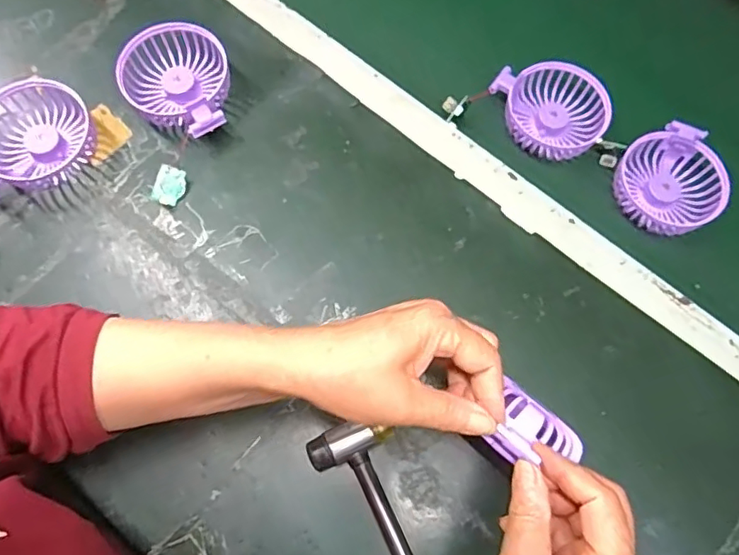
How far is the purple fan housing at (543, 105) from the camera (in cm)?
52.4
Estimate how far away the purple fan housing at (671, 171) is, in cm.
50.2
